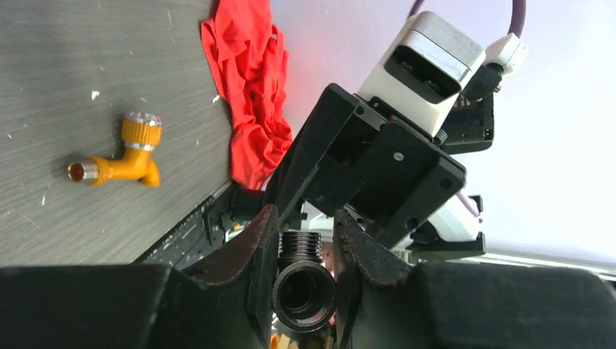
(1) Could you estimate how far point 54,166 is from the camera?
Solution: 26.4 centimeters
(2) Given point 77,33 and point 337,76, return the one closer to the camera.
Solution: point 77,33
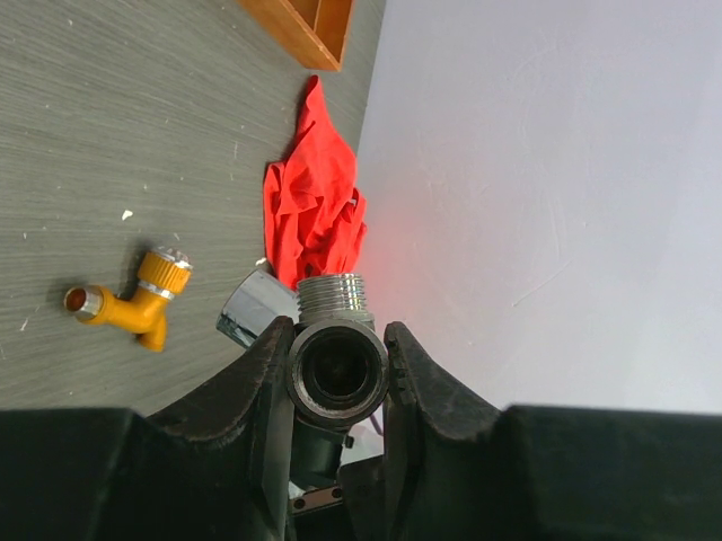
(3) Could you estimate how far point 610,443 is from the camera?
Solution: 3.4 centimeters
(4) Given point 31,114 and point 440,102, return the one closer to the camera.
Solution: point 31,114
